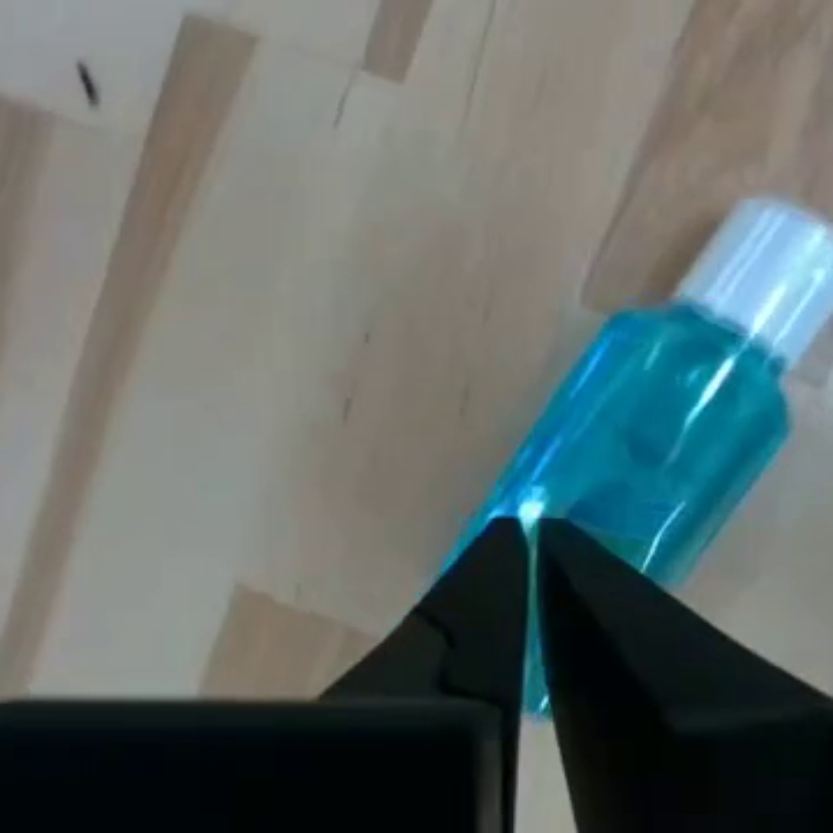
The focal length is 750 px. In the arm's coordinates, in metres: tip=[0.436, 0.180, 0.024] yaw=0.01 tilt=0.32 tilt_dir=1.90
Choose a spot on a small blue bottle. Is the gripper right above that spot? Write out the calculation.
Small blue bottle: at (646, 473)
Spot straight below the gripper: (532, 510)
Offset right in the picture ≈ 0.019 m
Offset up in the picture ≈ 0.009 m
Picture right, in the arm's axes = (cos(yaw), sin(yaw)) = (cos(0.01), sin(0.01)) = (1.000, 0.010)
Picture up, in the arm's axes = (-sin(yaw), cos(yaw)) = (-0.010, 1.000)
Move = offset right * picture right + offset up * picture up = 0.019 * (1.000, 0.010) + 0.009 * (-0.010, 1.000) = (0.019, 0.009) m
New position = tip + move = (0.436, 0.180) + (0.019, 0.009) = (0.455, 0.189) m
Distance to move = sqrt(0.019^2 + 0.009^2) = 0.021 m
Lined up (within 0.02 m)? 0.021 >= 0.02, so no
